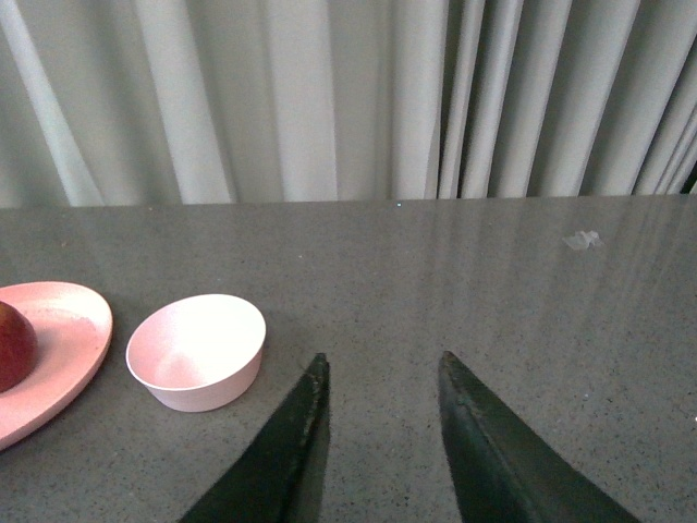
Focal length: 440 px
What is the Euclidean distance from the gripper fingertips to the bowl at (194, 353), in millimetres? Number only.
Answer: 362
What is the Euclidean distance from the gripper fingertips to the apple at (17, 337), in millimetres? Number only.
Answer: 414
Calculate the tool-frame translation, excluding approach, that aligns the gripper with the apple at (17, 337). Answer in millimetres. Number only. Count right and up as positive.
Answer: -302, -175
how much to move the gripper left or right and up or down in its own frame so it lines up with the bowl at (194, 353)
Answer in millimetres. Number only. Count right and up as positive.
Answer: -159, -214
